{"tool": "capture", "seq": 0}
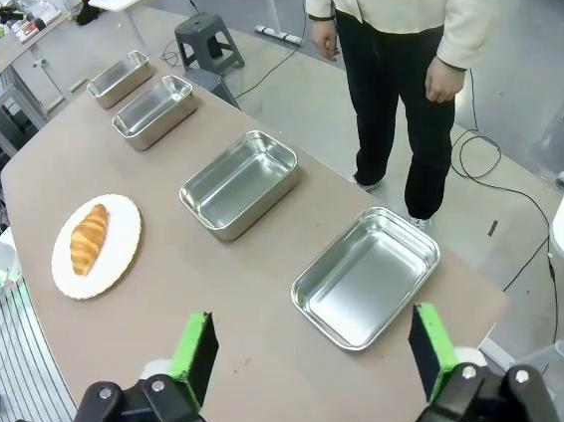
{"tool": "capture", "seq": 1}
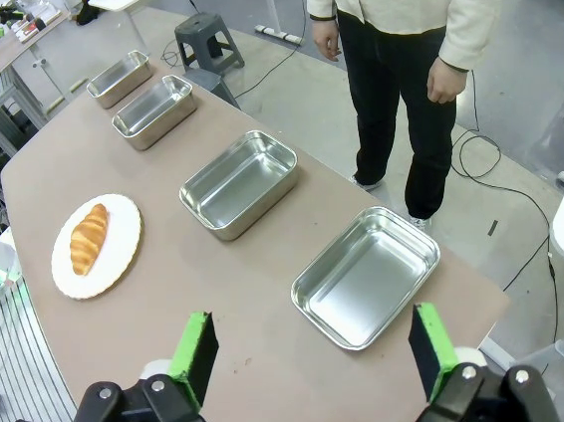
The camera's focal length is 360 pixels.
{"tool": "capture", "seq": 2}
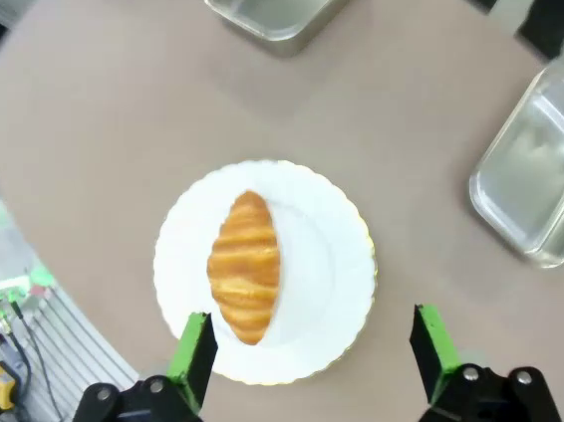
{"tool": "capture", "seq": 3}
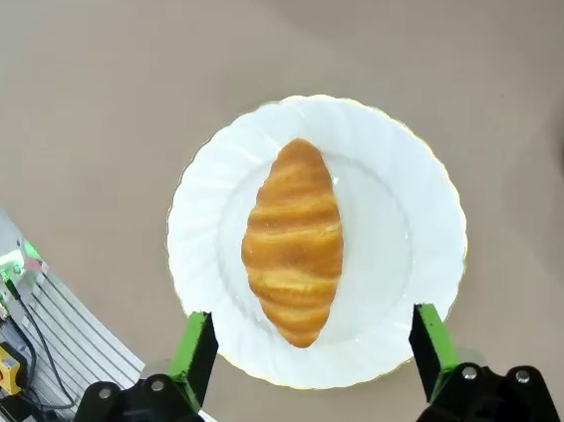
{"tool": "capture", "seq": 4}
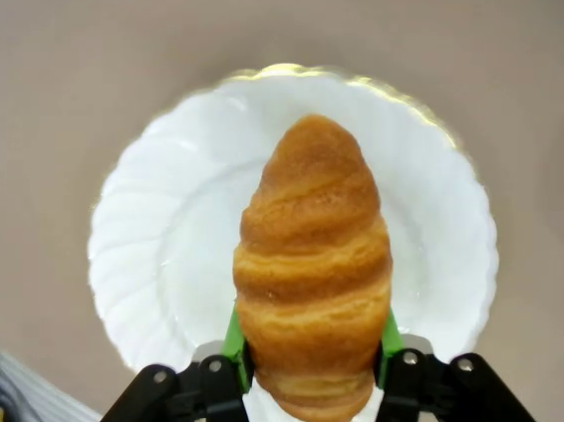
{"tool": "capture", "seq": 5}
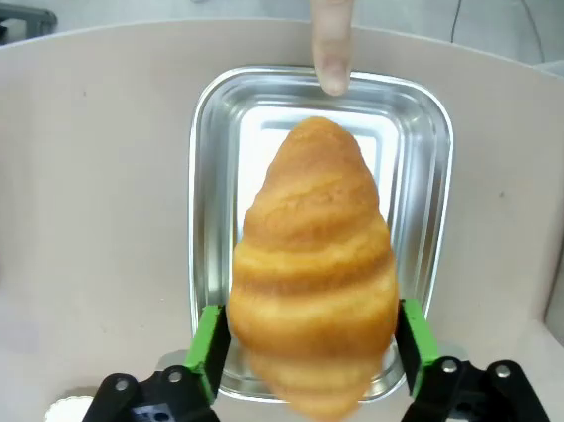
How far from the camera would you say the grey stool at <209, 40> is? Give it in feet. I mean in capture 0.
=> About 7.3 ft
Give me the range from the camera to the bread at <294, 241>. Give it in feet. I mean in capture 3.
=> About 0.7 ft
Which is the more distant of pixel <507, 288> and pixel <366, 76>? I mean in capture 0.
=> Pixel <507, 288>
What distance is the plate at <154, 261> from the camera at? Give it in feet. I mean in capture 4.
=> About 0.6 ft
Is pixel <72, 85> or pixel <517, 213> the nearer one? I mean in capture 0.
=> Pixel <517, 213>
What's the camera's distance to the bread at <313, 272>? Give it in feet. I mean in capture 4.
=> About 0.3 ft
